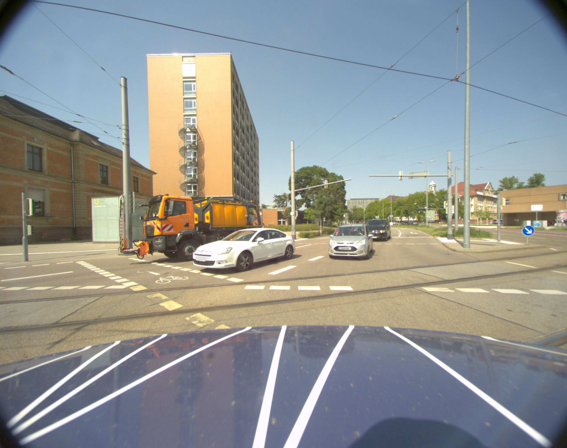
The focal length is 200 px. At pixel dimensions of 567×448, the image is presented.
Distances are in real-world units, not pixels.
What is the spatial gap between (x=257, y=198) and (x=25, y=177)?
60817 millimetres

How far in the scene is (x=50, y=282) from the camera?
21.5 feet

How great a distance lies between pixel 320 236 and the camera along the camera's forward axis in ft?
88.0

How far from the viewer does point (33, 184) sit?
18.5 meters

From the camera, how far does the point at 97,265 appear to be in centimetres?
958

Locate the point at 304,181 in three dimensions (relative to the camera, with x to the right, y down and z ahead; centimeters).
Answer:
(678, -1523, 6857)

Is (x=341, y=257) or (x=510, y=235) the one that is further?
(x=510, y=235)

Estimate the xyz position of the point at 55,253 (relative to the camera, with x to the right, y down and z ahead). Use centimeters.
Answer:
(-1501, 178, 1303)

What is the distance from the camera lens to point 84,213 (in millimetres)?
22422

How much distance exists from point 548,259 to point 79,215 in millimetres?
37031

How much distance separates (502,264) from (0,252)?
2896 centimetres

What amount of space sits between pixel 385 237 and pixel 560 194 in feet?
151

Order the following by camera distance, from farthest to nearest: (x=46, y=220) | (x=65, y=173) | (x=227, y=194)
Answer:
(x=227, y=194) → (x=65, y=173) → (x=46, y=220)

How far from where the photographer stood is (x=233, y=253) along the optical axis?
6.35m

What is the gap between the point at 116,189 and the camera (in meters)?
26.5

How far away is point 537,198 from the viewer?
38.1m

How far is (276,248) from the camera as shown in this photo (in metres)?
7.84

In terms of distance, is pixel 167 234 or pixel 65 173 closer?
pixel 167 234

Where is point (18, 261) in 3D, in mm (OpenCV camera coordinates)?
(-14325, 1909, 10707)

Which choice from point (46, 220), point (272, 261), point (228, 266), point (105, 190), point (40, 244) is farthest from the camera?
point (105, 190)

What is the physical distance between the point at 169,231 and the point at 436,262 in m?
11.6

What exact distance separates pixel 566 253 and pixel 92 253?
27431 millimetres

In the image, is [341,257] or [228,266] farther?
[341,257]
